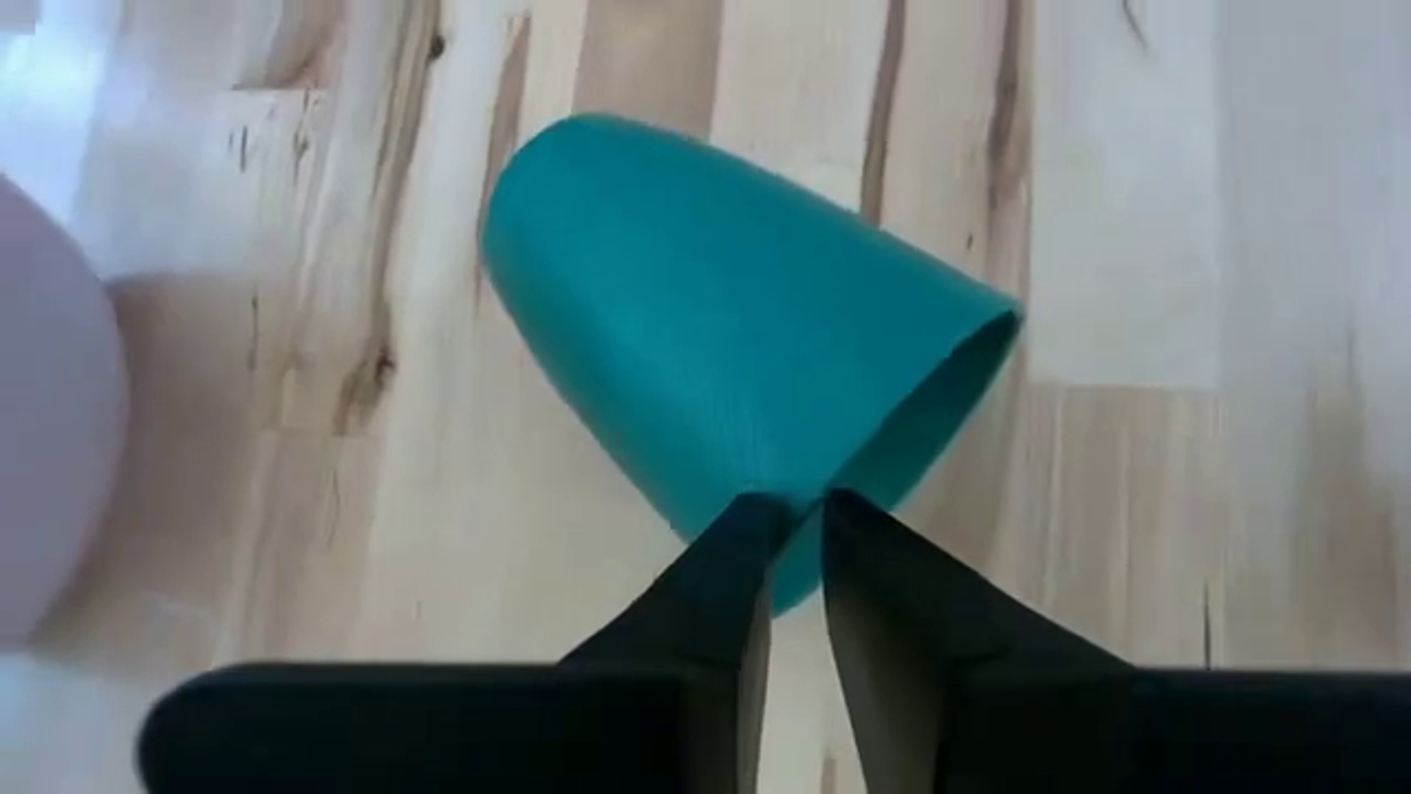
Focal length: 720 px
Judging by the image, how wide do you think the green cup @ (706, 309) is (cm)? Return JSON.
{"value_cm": 7}

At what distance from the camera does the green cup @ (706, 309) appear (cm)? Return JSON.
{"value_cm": 12}

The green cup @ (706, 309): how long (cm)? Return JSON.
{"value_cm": 11}

